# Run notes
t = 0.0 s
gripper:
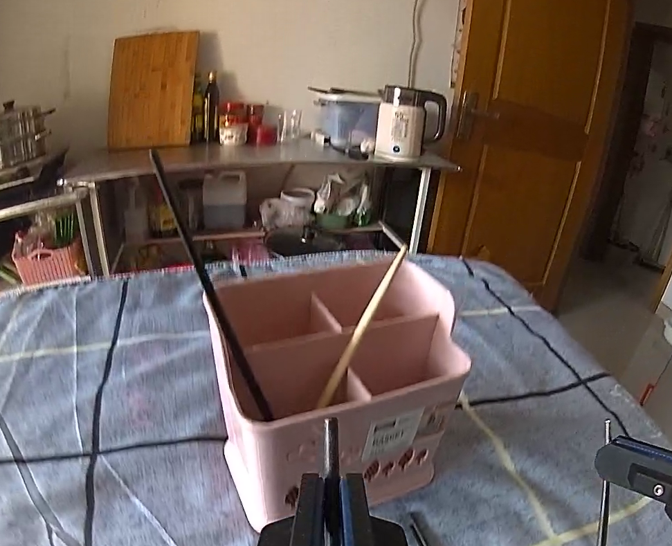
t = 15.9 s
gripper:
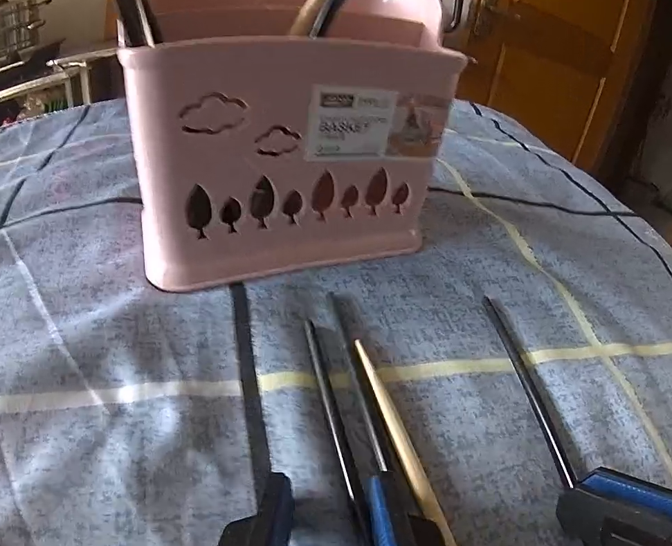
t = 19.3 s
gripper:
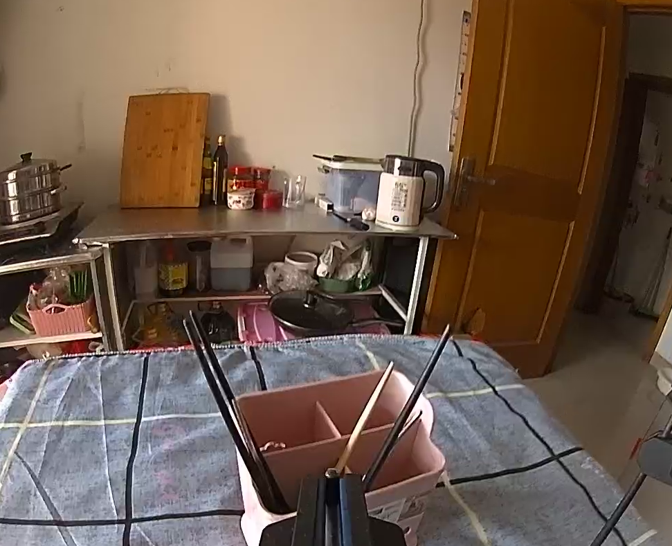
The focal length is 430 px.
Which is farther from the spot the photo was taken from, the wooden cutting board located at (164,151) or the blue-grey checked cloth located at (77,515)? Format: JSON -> {"value": "wooden cutting board"}
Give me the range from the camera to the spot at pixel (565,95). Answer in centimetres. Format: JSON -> {"value_cm": 143.1}
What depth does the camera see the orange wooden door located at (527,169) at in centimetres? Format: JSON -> {"value_cm": 151.4}
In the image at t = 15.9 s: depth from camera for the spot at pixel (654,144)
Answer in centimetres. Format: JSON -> {"value_cm": 261.1}
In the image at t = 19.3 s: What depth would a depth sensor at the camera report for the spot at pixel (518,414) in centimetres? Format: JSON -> {"value_cm": 52.9}
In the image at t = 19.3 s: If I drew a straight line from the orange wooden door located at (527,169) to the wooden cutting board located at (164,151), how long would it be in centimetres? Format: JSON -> {"value_cm": 134.9}
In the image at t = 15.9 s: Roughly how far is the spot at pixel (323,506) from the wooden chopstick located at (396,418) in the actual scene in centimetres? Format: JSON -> {"value_cm": 4.2}
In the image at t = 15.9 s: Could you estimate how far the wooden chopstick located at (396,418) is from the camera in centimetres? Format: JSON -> {"value_cm": 14.1}
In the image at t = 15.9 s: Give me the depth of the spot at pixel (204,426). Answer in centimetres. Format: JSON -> {"value_cm": 13.1}
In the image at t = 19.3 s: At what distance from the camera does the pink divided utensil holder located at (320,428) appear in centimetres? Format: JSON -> {"value_cm": 32.5}
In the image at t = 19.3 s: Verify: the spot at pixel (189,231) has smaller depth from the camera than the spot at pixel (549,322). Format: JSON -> {"value": true}
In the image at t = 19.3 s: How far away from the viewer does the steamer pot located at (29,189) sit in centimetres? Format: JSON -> {"value_cm": 109.8}
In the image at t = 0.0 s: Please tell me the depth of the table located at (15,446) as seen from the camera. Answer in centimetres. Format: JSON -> {"value_cm": 27.0}
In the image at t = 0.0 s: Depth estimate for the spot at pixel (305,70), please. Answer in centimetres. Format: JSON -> {"value_cm": 149.4}
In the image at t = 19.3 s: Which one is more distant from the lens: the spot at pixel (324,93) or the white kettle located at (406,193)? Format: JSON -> {"value": "spot at pixel (324,93)"}
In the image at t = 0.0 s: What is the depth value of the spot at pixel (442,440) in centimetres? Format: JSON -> {"value_cm": 32.9}
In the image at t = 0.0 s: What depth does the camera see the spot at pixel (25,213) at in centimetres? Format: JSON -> {"value_cm": 99.0}
